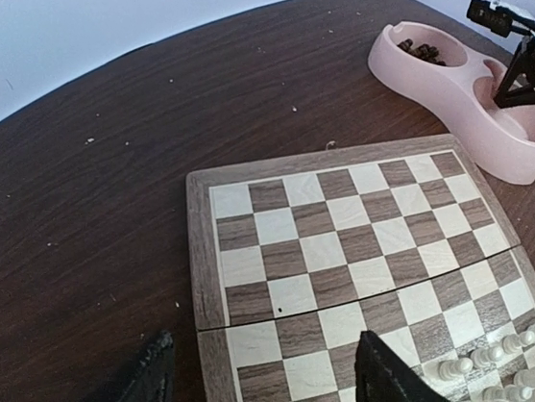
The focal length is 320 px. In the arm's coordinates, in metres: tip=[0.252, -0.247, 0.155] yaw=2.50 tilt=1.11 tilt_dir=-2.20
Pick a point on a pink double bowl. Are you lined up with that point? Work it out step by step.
Pink double bowl: pixel (510, 142)
Spot straight below the gripper: (266, 378)
Gap right in the image ≈ 0.265 m
Gap up in the image ≈ 0.194 m
Image right, in the arm's axes = (cos(yaw), sin(yaw)) = (cos(2.50), sin(2.50)) = (-0.801, 0.598)
Image up, in the arm's axes = (-sin(yaw), cos(yaw)) = (-0.598, -0.801)
Move = gap right × image right + gap up × image up = 0.265 × (-0.801, 0.598) + 0.194 × (-0.598, -0.801) = (-0.328, 0.003) m
New position = tip + move = (0.252, -0.247) + (-0.328, 0.003) = (-0.076, -0.244) m
Length of the move = √((-0.328)² + 0.003²) = 0.328 m
Lined up (within 0.02 m)? 0.328 ≥ 0.02, so no
